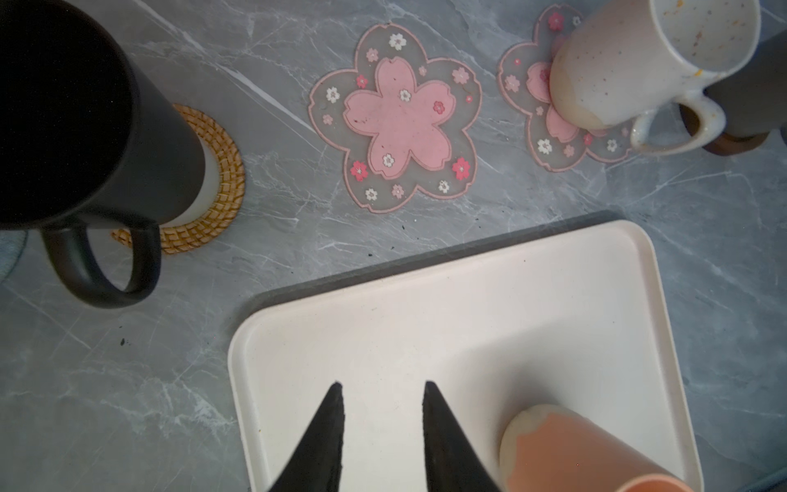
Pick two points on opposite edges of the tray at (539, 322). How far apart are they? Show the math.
True span ≈ 38.5 cm
Edges: (243, 445), (674, 353)
Span in pixels = √((674 − 243)² + (445 − 353)²) = 441 px
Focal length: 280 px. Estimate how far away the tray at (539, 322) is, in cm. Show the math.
Depth = focal length × true span / span in pixels = 280 × 38.5 / 441 = 24.4 cm
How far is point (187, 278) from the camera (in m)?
0.212
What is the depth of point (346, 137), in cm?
23.4
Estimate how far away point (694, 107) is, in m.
0.189
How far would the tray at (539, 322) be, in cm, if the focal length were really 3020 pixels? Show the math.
Depth = focal length × true span / span in pixels = 3020 × 38.5 / 441 = 263.7 cm
